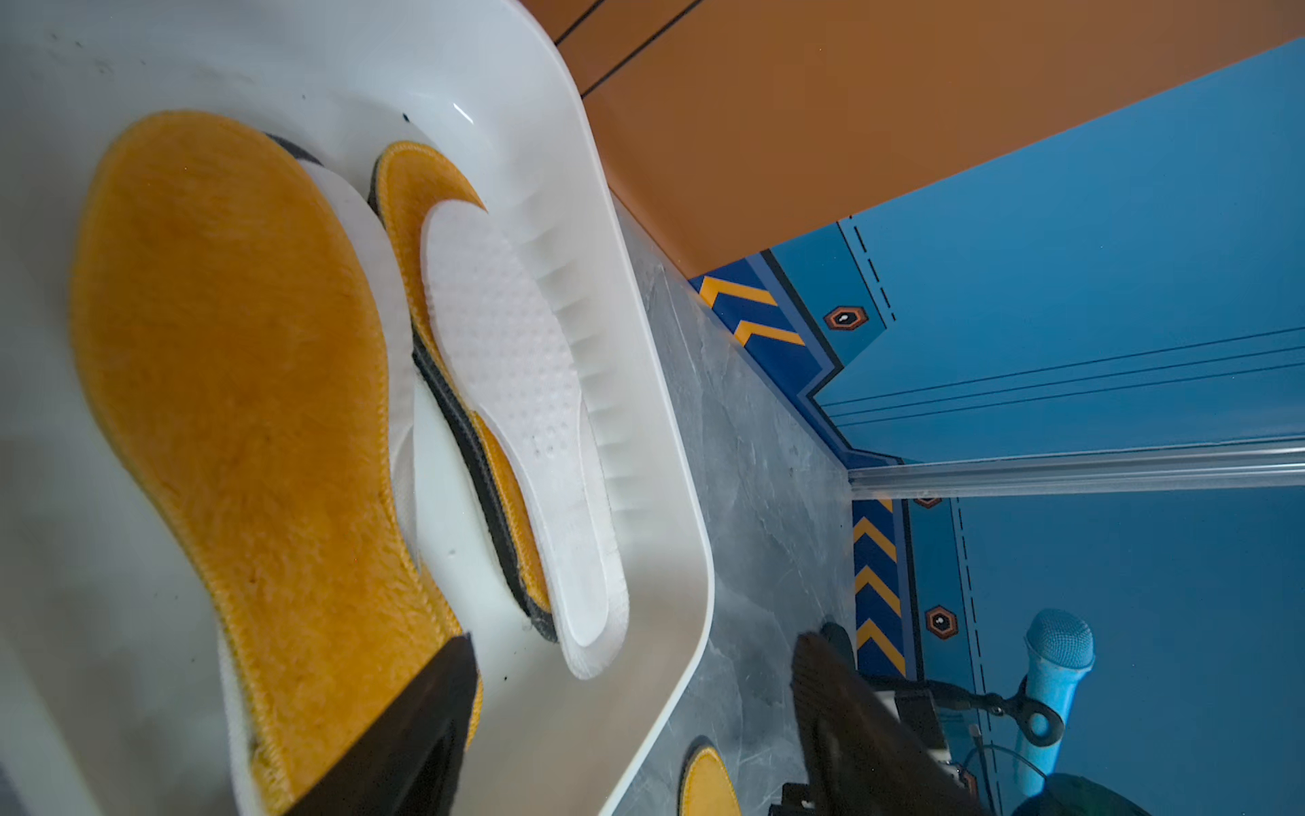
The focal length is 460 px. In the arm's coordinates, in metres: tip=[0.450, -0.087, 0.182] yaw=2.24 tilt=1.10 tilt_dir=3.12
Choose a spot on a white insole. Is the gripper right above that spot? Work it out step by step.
White insole: pixel (500, 338)
Going straight down, the gripper lands at: (397, 615)
Gap right in the picture ≈ 0.040 m
Gap up in the picture ≈ 0.116 m
Picture right, in the arm's axes = (cos(yaw), sin(yaw)) = (cos(2.24), sin(2.24)) = (-0.620, 0.784)
Picture up, in the arm's axes = (-sin(yaw), cos(yaw)) = (-0.784, -0.620)
Move = gap right × picture right + gap up × picture up = 0.040 × (-0.620, 0.784) + 0.116 × (-0.784, -0.620) = (-0.116, -0.041) m
Goal = tip + move = (0.450, -0.087) + (-0.116, -0.041) = (0.334, -0.128) m
Length of the move = √((-0.116)² + (-0.041)²) = 0.123 m
Lined up (within 0.02 m)? 0.123 ≥ 0.02, so no
